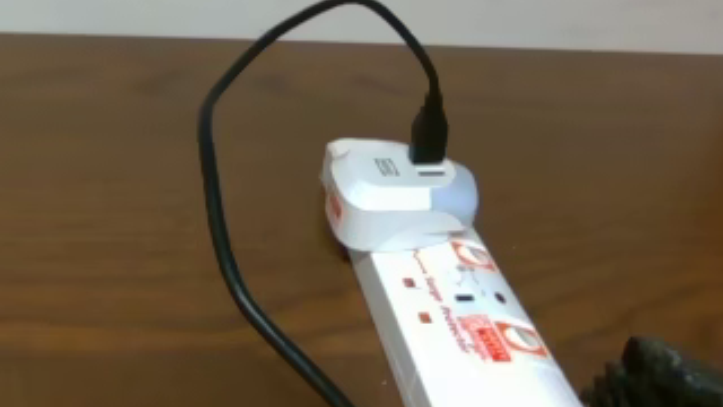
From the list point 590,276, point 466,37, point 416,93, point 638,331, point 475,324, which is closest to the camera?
point 475,324

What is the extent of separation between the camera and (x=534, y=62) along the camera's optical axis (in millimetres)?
656

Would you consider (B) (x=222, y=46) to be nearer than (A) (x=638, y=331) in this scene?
No

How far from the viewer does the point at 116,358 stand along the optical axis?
0.31 m

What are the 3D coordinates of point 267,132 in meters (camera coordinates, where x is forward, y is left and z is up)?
(0.489, 0.064, 0.048)

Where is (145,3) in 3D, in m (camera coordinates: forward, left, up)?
(0.572, 0.176, 0.164)

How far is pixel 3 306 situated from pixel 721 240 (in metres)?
0.40

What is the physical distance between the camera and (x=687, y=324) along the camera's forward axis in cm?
40.1

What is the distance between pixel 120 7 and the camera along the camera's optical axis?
56.9 centimetres

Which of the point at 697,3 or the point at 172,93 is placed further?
the point at 697,3

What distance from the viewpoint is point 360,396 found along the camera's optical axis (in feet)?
1.05

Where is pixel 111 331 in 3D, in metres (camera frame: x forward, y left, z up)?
(0.321, 0.112, -0.058)

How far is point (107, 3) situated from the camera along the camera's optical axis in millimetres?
563

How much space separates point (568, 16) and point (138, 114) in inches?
15.64

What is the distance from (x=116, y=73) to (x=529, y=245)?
1.027 ft

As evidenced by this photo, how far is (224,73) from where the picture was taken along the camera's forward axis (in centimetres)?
55.2

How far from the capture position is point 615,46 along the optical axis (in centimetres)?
70.8

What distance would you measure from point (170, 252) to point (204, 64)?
0.758 ft

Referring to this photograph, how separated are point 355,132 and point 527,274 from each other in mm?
158

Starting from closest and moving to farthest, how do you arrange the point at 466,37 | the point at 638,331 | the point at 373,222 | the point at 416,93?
the point at 373,222, the point at 638,331, the point at 416,93, the point at 466,37

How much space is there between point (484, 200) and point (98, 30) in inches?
13.38

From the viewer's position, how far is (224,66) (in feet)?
1.84

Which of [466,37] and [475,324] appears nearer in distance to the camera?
[475,324]
